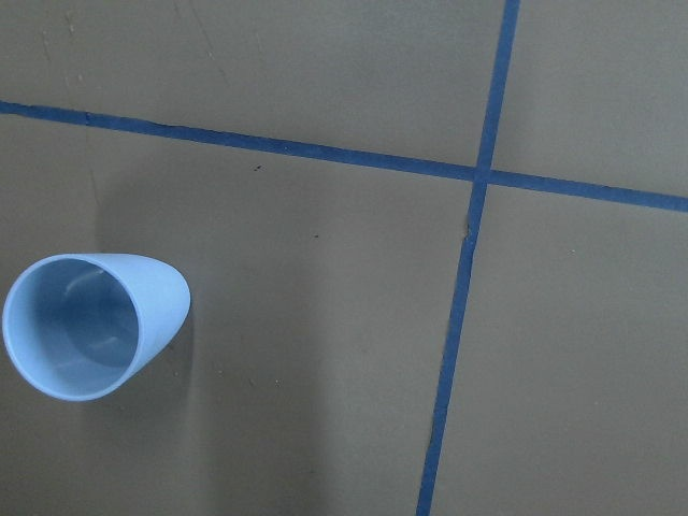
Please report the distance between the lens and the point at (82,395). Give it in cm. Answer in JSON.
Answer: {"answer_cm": 27}
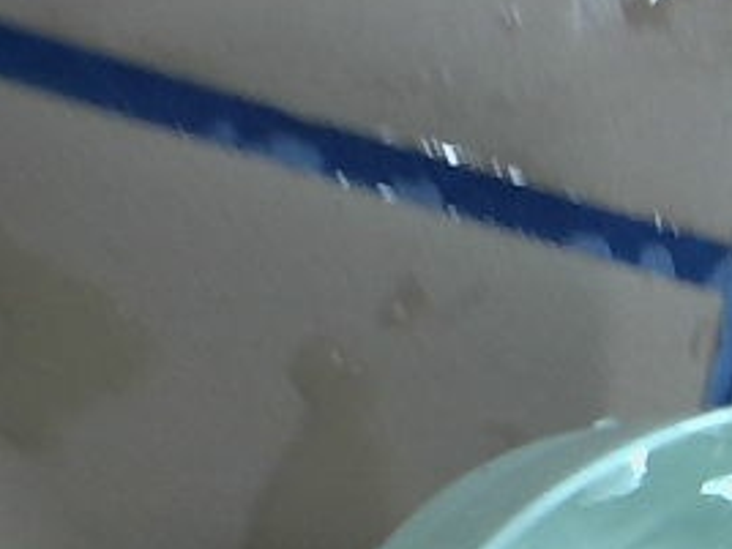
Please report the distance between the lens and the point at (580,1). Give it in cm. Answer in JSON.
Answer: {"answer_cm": 25}
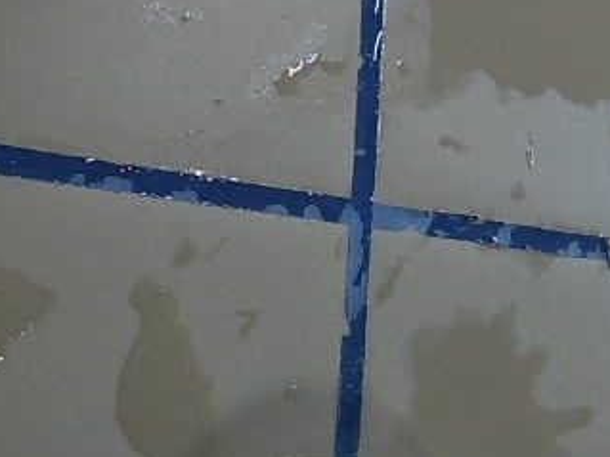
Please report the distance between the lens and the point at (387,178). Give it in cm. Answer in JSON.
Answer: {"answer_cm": 35}
